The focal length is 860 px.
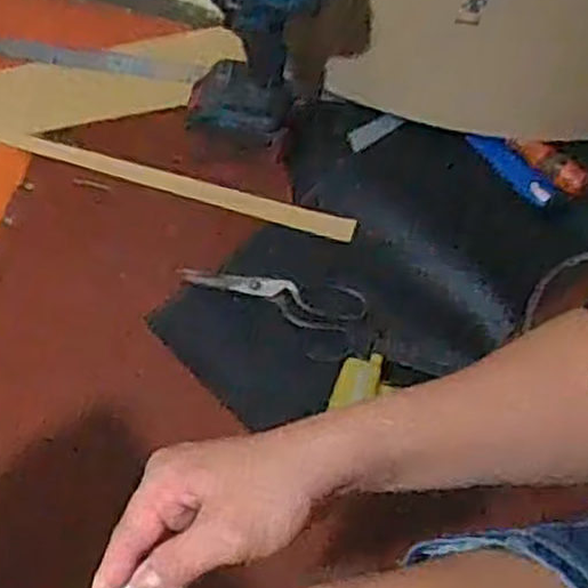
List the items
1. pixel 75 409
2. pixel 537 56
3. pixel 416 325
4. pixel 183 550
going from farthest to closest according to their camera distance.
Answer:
pixel 537 56
pixel 416 325
pixel 75 409
pixel 183 550

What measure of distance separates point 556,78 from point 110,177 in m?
0.549

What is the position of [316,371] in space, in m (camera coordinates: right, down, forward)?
(0.024, 0.083, 0.913)

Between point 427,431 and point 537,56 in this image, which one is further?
point 537,56

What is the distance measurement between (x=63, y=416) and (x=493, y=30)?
0.656 metres

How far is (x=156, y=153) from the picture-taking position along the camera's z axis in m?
1.010

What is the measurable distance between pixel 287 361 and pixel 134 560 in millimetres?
489

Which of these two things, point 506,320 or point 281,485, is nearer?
point 281,485

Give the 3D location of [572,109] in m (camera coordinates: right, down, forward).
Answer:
(0.341, -0.226, 1.110)

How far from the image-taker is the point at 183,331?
2.980 feet

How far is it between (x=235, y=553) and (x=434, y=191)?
708 millimetres

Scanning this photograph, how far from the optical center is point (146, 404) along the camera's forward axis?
2.816 feet

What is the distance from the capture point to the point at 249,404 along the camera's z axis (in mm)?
889

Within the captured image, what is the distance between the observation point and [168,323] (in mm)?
908

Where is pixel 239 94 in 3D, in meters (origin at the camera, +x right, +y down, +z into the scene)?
(-0.065, -0.229, 1.007)

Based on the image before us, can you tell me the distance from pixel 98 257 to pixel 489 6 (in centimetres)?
52.6

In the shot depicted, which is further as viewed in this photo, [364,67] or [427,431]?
[364,67]

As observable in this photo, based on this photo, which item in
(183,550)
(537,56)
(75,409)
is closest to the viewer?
(183,550)

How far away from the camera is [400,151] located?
42.02 inches

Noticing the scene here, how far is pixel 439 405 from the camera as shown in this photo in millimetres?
468

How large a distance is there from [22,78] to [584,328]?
0.800 metres

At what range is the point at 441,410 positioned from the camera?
0.467 meters

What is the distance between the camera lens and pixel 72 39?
42.89 inches
